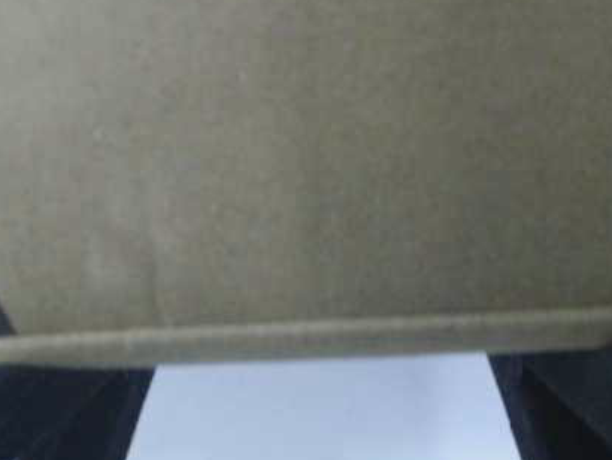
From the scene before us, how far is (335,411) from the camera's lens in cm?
27.5

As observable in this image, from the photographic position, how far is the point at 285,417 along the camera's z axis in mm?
276

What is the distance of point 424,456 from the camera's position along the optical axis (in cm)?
27.6

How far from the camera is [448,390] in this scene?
0.893 ft

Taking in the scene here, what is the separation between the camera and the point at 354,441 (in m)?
0.277

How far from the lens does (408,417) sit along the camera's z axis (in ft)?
0.900
